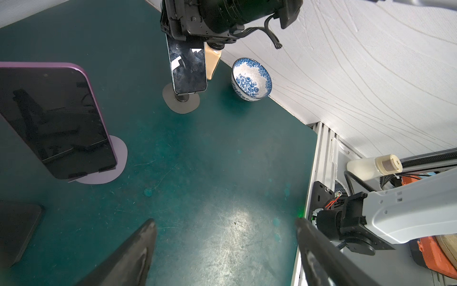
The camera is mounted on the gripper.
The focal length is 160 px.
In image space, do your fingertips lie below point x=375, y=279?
No.
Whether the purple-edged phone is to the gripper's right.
No
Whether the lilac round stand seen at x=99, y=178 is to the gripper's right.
No
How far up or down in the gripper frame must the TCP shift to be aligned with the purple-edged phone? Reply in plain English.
The purple-edged phone is 0.039 meters up.
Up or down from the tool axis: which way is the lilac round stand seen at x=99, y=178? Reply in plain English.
Move down.
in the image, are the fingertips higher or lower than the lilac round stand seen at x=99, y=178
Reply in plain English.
In the image, the fingertips appear lower than the lilac round stand seen at x=99, y=178.
